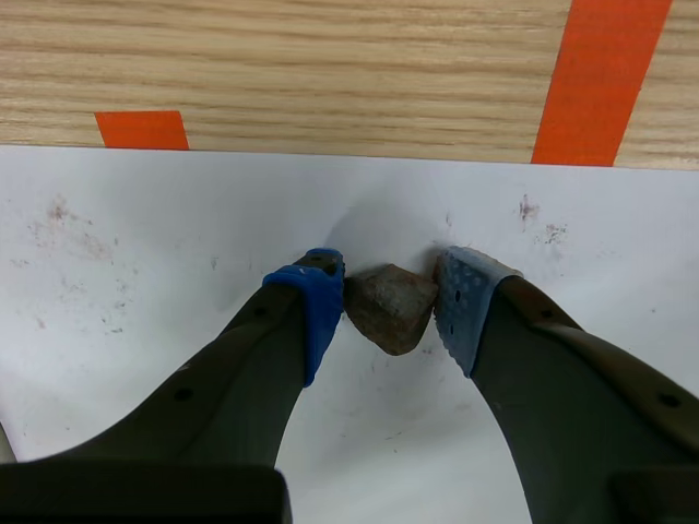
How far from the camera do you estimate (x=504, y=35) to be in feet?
0.29

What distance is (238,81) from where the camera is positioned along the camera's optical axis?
0.306 ft

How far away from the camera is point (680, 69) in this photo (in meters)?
0.09

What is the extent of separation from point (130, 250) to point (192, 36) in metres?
0.06

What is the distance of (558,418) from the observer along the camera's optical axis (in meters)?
0.09

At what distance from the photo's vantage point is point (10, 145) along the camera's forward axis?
100 millimetres

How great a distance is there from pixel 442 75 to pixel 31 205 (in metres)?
0.10

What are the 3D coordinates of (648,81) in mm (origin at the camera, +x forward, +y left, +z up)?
(93, -64, 41)

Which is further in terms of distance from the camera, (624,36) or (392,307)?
(392,307)

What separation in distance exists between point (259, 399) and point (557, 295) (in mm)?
86

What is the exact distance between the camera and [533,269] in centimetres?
11.7

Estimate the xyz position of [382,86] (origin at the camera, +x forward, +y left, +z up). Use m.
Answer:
(0.094, -0.006, 0.040)

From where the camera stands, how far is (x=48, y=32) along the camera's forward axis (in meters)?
0.09

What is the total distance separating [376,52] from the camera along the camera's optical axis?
90 millimetres

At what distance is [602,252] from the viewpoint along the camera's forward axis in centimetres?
11.4

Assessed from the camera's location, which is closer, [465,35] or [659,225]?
[465,35]

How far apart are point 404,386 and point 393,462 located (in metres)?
0.04

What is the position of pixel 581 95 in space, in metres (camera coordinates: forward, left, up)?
(0.094, -0.051, 0.039)

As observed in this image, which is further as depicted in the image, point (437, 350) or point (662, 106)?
point (437, 350)

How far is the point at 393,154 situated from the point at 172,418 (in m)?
0.07
